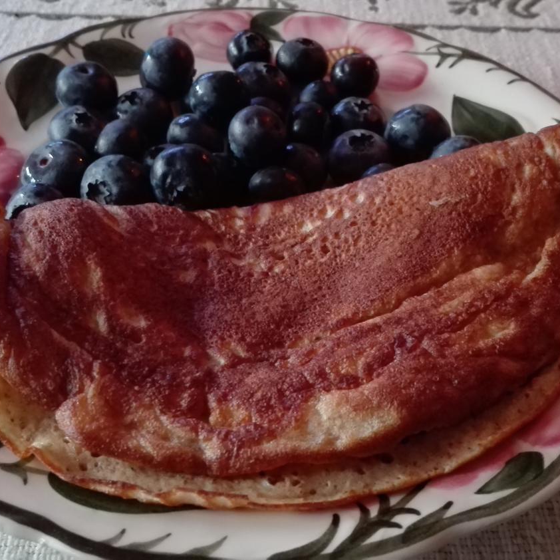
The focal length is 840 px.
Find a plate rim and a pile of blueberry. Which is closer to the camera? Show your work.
Plate rim: pixel (85, 545), depth ≈ 18.1 cm
Pile of blueberry: pixel (226, 131), depth ≈ 27.7 cm
Comparison: 18.1 < 27.7
Closer to the camera: plate rim
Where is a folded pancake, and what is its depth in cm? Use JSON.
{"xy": [280, 314], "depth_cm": 21.8}
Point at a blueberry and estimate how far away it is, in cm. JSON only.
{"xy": [116, 181], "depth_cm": 24.6}
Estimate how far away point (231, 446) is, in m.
0.192
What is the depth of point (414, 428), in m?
0.196
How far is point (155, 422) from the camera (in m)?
0.196
